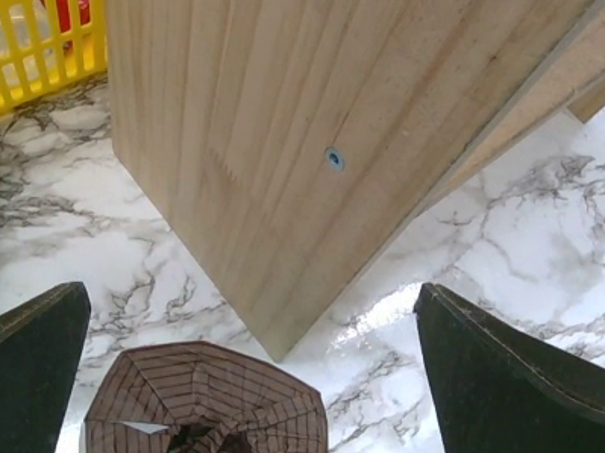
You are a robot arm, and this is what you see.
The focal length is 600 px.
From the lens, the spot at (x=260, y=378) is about 0.280 m away.
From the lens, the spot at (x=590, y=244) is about 0.509 m away.
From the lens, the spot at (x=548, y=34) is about 0.134 m away.
